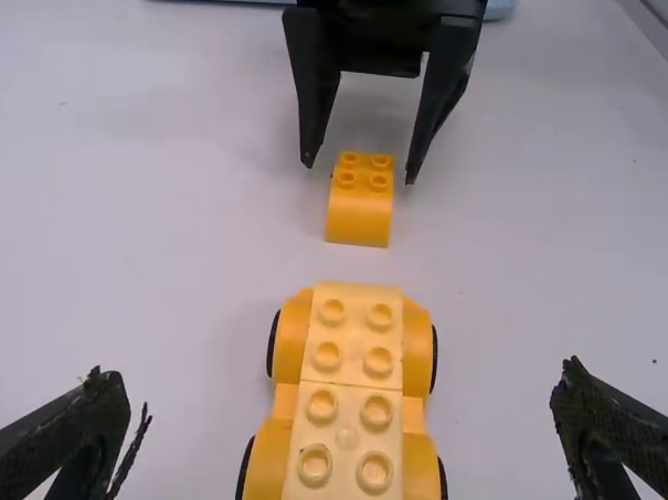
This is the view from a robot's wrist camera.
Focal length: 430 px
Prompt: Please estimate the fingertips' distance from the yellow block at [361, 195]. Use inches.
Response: 5.2

